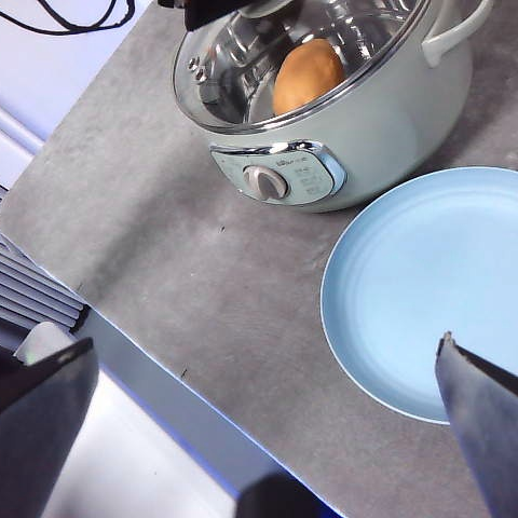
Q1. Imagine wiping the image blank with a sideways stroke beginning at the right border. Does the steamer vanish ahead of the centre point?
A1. yes

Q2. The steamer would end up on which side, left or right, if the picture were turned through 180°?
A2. left

